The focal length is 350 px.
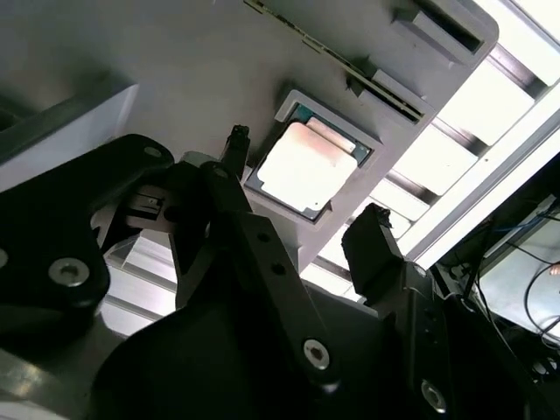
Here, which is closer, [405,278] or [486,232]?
[405,278]

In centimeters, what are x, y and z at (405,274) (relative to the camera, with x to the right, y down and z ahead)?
(4.0, 2.1, 11.0)

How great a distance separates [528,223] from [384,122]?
982 millimetres

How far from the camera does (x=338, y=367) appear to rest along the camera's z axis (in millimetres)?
63

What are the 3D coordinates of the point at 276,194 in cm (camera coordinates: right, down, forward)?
(-0.1, -0.8, 19.5)

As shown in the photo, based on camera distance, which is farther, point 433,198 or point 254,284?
point 433,198

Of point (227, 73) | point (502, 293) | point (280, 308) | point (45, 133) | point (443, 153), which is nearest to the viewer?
point (280, 308)

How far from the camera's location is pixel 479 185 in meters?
0.214

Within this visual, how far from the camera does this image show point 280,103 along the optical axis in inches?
7.14

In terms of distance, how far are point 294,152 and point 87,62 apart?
11.4 centimetres

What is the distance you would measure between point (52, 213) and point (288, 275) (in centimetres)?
5.1

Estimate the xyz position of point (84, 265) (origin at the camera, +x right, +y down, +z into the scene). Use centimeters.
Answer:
(-3.6, 1.1, 6.3)

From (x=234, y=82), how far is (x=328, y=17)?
0.054 meters

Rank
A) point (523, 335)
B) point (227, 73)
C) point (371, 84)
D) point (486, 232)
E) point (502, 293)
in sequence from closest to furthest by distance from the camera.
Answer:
point (371, 84) < point (227, 73) < point (486, 232) < point (502, 293) < point (523, 335)

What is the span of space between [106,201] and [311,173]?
12.1 centimetres

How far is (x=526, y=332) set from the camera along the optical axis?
4.815ft

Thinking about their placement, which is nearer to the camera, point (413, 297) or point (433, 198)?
point (413, 297)

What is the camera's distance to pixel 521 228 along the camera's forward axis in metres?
1.003

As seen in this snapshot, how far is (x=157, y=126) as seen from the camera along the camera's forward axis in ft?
0.621

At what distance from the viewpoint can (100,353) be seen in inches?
2.36

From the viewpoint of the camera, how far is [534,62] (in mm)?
176

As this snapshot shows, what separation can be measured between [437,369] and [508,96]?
0.172m

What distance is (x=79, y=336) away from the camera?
0.198 ft
